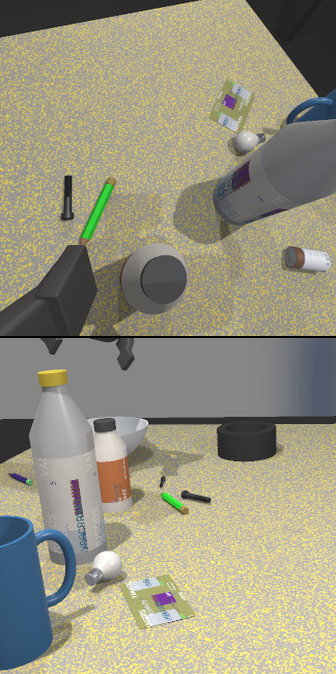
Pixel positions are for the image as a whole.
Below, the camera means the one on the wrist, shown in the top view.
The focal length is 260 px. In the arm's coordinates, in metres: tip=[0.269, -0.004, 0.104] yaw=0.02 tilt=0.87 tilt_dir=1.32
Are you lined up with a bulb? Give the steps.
Bulb: at (248, 141)
Spot straight below the gripper: (176, 268)
Error right in the picture ≈ 0.118 m
Error up in the picture ≈ 0.161 m
Picture right, in the arm's axes = (cos(yaw), sin(yaw)) = (cos(0.02), sin(0.02)) = (1.000, 0.020)
Picture up, in the arm's axes = (-sin(yaw), cos(yaw)) = (-0.020, 1.000)
Move = error right * picture right + error up * picture up = 0.118 * (1.000, 0.020) + 0.161 * (-0.020, 1.000) = (0.115, 0.163) m
Target = tip + move = (0.269, -0.004) + (0.115, 0.163) = (0.384, 0.159) m
Length of the move = sqrt(0.115^2 + 0.163^2) = 0.199 m
Lined up (within 0.02 m)? 0.199 >= 0.02, so no
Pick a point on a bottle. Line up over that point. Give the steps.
Bottle: at (155, 278)
Spot straight below the gripper: (176, 268)
Error right in the picture ≈ -0.014 m
Error up in the picture ≈ -0.007 m
Picture right, in the arm's axes = (cos(yaw), sin(yaw)) = (cos(0.02), sin(0.02)) = (1.000, 0.020)
Picture up, in the arm's axes = (-sin(yaw), cos(yaw)) = (-0.020, 1.000)
Move = error right * picture right + error up * picture up = -0.014 * (1.000, 0.020) + (-0.007) * (-0.020, 1.000) = (-0.014, -0.007) m
Target = tip + move = (0.269, -0.004) + (-0.014, -0.007) = (0.255, -0.011) m
Length of the move = sqrt((-0.014)^2 + (-0.007)^2) = 0.016 m
Lined up to begin with (within 0.02 m)? 0.016 < 0.02, so yes
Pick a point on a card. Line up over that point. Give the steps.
Card: at (232, 107)
Spot straight below the gripper: (176, 268)
Error right in the picture ≈ 0.112 m
Error up in the picture ≈ 0.233 m
Picture right, in the arm's axes = (cos(yaw), sin(yaw)) = (cos(0.02), sin(0.02)) = (1.000, 0.020)
Picture up, in the arm's axes = (-sin(yaw), cos(yaw)) = (-0.020, 1.000)
Move = error right * picture right + error up * picture up = 0.112 * (1.000, 0.020) + 0.233 * (-0.020, 1.000) = (0.107, 0.235) m
Target = tip + move = (0.269, -0.004) + (0.107, 0.235) = (0.376, 0.231) m
Length of the move = sqrt(0.107^2 + 0.235^2) = 0.258 m
Lined up to begin with (within 0.02 m)? 0.258 >= 0.02, so no
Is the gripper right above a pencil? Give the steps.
Pencil: at (97, 211)
Spot straight below the gripper: (176, 268)
Error right in the picture ≈ -0.064 m
Error up in the picture ≈ 0.059 m
Picture right, in the arm's axes = (cos(yaw), sin(yaw)) = (cos(0.02), sin(0.02)) = (1.000, 0.020)
Picture up, in the arm's axes = (-sin(yaw), cos(yaw)) = (-0.020, 1.000)
Move = error right * picture right + error up * picture up = -0.064 * (1.000, 0.020) + 0.059 * (-0.020, 1.000) = (-0.065, 0.058) m
Target = tip + move = (0.269, -0.004) + (-0.065, 0.058) = (0.204, 0.054) m
Length of the move = sqrt((-0.065)^2 + 0.058^2) = 0.087 m
Lined up (within 0.02 m)? 0.087 >= 0.02, so no
